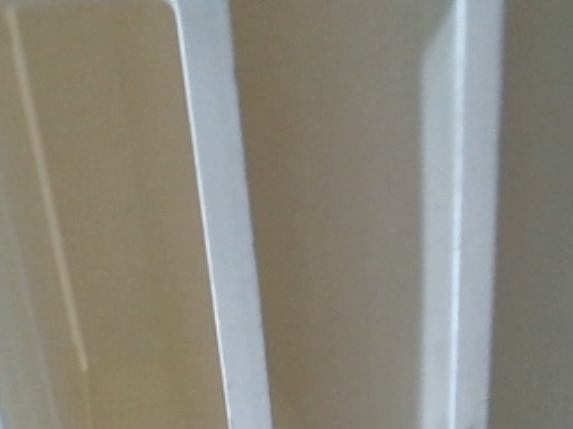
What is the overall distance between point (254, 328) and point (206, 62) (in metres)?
0.066

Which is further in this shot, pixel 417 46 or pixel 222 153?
pixel 417 46

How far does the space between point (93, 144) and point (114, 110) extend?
2.9cm

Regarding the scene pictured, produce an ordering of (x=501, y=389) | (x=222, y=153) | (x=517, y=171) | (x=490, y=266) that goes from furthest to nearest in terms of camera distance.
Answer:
(x=501, y=389)
(x=517, y=171)
(x=490, y=266)
(x=222, y=153)

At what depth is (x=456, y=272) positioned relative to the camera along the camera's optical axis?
0.188 metres

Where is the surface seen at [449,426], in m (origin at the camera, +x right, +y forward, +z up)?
(0.050, 0.204, -0.065)

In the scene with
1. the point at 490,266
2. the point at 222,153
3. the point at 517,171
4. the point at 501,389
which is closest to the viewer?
the point at 222,153

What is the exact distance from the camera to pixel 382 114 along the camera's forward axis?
0.728ft

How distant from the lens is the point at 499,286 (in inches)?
9.99

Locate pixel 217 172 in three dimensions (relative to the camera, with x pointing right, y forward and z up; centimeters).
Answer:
(-1.6, 16.0, 0.9)

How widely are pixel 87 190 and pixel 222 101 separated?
0.388m

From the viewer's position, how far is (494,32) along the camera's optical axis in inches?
6.68

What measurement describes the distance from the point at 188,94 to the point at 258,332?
0.201 feet

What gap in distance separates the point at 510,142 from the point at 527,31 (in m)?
0.037

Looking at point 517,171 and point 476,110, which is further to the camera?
point 517,171

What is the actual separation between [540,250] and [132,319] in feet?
1.266

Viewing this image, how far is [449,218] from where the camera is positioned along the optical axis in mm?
187

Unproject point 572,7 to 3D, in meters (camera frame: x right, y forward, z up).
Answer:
(0.087, 0.208, 0.063)

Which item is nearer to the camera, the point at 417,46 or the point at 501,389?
the point at 417,46

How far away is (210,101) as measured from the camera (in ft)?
0.509

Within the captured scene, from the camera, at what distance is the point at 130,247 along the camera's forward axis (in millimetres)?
542

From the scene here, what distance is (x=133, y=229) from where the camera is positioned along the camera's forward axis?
53.9cm

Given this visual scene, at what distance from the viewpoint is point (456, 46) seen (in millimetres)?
171
